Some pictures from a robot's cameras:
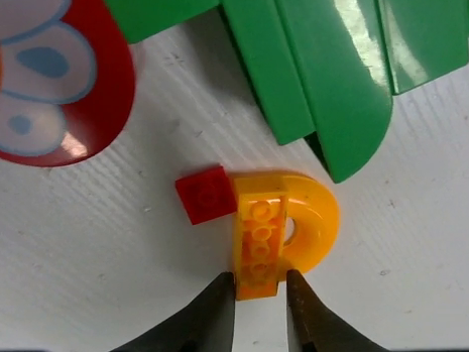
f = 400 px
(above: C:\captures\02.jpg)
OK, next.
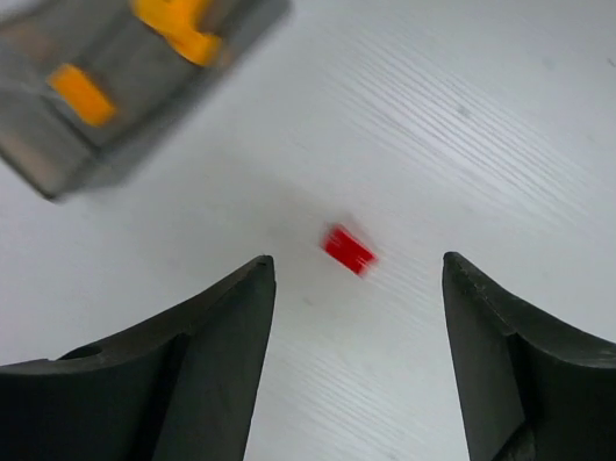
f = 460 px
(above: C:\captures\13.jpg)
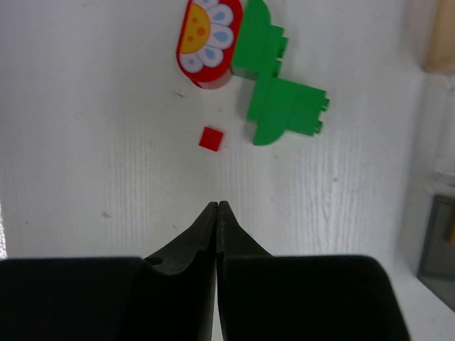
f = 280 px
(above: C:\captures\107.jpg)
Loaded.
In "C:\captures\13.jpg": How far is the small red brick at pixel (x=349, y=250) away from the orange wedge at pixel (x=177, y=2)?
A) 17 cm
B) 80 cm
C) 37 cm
A

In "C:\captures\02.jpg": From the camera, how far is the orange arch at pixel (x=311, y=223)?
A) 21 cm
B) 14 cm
B

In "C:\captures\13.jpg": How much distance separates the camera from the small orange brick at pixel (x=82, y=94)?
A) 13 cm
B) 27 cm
B

